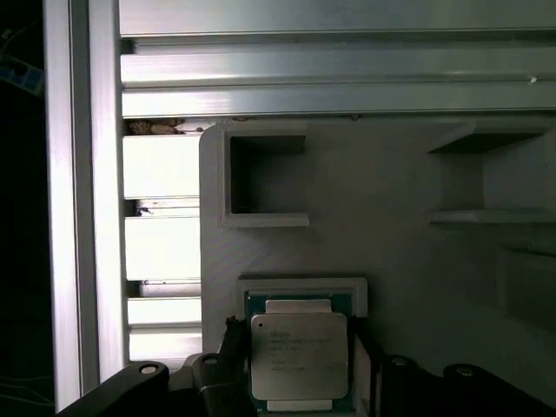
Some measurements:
(1) How far does the camera sit from the grey tray @ [391, 244]? (Unit: centimeters)
Solution: About 16.2 centimeters
(2) Distance, point [118, 230] to the grey tray @ [391, 244]? (Unit: centimeters)
Solution: About 13.2 centimeters
(3) Tell me the distance from the viewpoint to point [223, 284]. (Unit: centimeters)
Solution: About 16.3 centimeters
(4) Estimate how far point [29, 332] lies from the cpu @ [300, 360] in the physical scene. (Unit: centimeters)
Solution: About 115.2 centimeters
(5) Is the cpu @ [300, 360] in front of point [29, 332], as seen from the camera?
Solution: Yep
(6) How far is point [430, 131] from where the picture was taken? (Unit: centimeters)
Solution: About 16.2 centimeters
(7) Depth of point [307, 130] from the viewer? (Unit: centimeters)
Solution: About 16.3 centimeters
(8) Report the depth value at point [532, 233]. (Unit: centimeters)
Solution: About 16.3 centimeters
